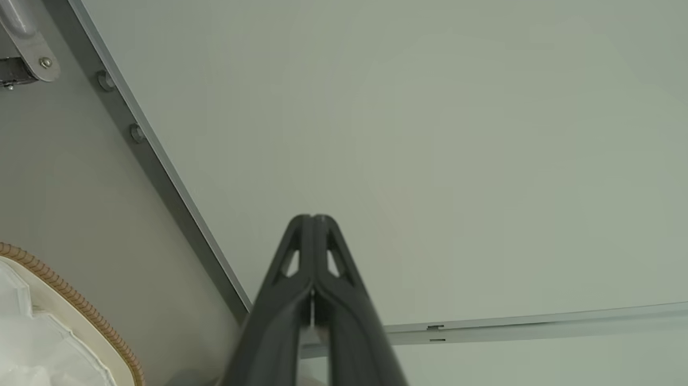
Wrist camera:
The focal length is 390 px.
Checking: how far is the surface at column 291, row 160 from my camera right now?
65.6 cm
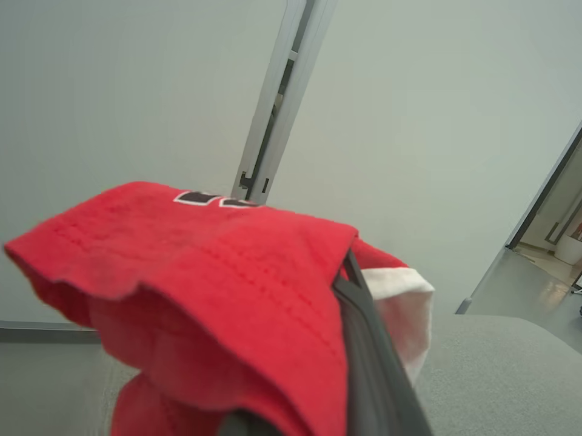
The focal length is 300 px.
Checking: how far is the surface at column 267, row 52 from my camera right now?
56.4 cm
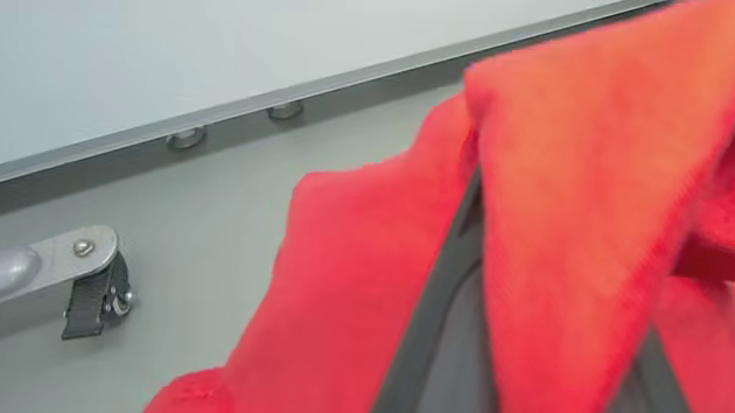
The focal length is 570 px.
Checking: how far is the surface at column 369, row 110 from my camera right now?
68.8 cm
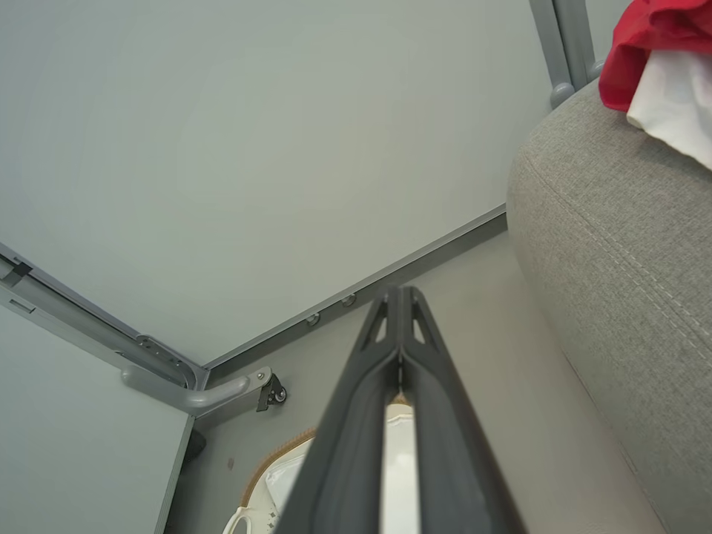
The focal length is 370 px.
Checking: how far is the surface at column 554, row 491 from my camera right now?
41.0 cm
